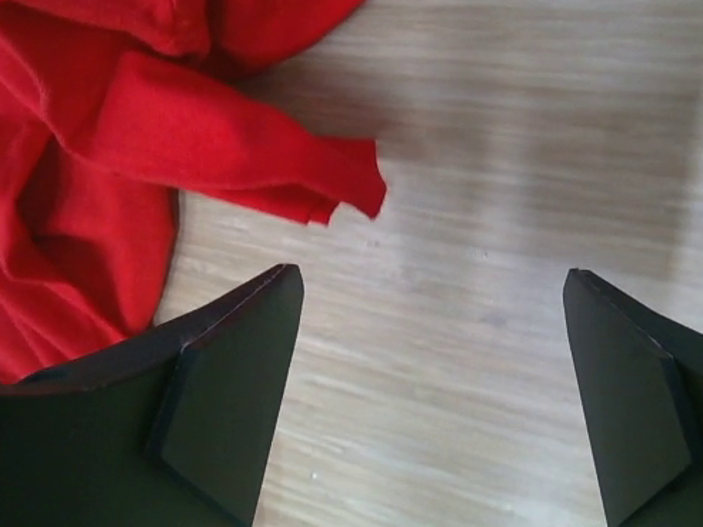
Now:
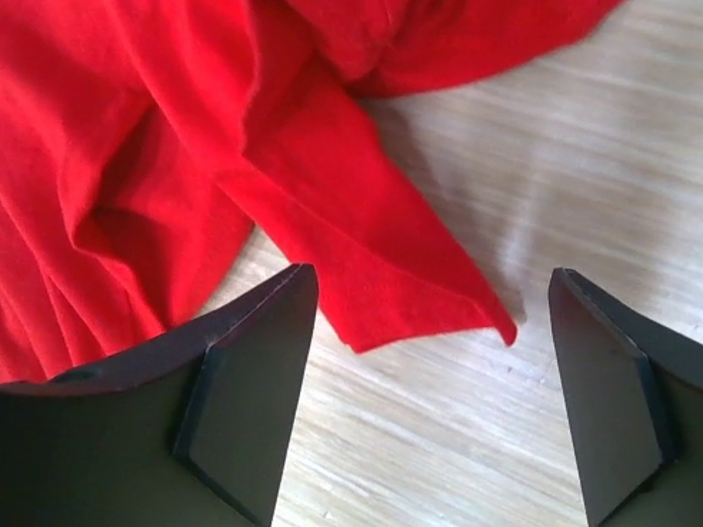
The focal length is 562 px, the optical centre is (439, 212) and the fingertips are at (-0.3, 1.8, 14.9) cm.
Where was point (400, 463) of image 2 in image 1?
[361, 417]
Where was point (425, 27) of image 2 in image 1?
out of view
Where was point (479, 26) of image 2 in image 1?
out of view
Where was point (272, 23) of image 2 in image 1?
[37, 35]
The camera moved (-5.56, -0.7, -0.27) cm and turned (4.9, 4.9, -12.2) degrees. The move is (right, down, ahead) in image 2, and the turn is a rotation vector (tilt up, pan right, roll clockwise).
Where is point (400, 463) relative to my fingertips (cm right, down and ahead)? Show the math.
In image 1: (361, 417)
Lens distortion: small
Corrected for the turn = (361, 417) rotated by (-4.9, -4.9, 12.2) degrees = (259, 450)
Disparity in x = 259 - 400 = -141 px
Pixels from centre = 259 - 439 = -180 px
Depth = (focal length · move right - pixels from centre · move ahead) / disparity = (562 · (-5.56) - (-180) · (-0.27)) / (-141) = (-3124.72 - 48.6) / (-141) = -3173.32 / (-141) = 22.5 cm
Right of the camera ≈ -1.6 cm
Down from the camera ≈ 10.2 cm
From the fingertips = (right, down, depth) - fingertips = (-1.6, 10.2, 22.5) - (-0.3, 1.8, 14.9) = (-1.3, 8.4, 7.6) cm
Between the fingers? no
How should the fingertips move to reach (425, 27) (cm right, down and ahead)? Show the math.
In image 1: out of view, so can't triangulate
Depth ≈ 17.9 cm
Right of the camera = (x - centre x) · depth / focal length = (425 - 439) · 17.9 / 562 = -0.4 cm
Down from the camera = (y - centre y) · depth / focal length = (27 - 212) · 17.9 / 562 = -5.9 cm
From the fingertips = (right, down, depth) - fingertips = (-0.4, -5.9, 17.9) - (-0.3, 1.8, 14.9) = (-0.1, -7.7, 3.0) cm
Between the fingers? no
